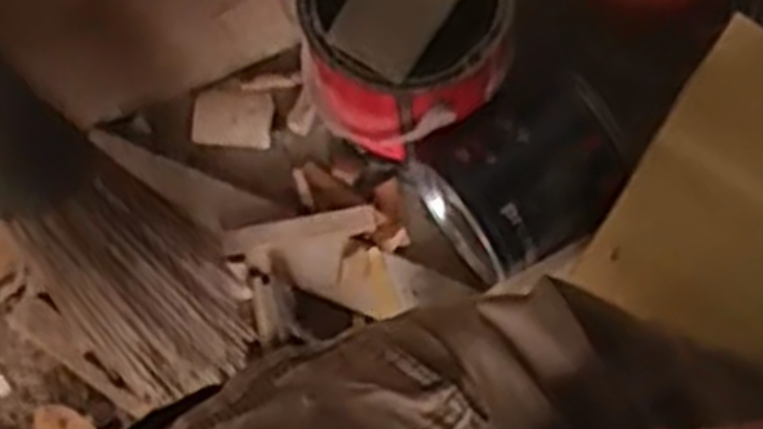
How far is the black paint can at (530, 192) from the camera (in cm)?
88.2
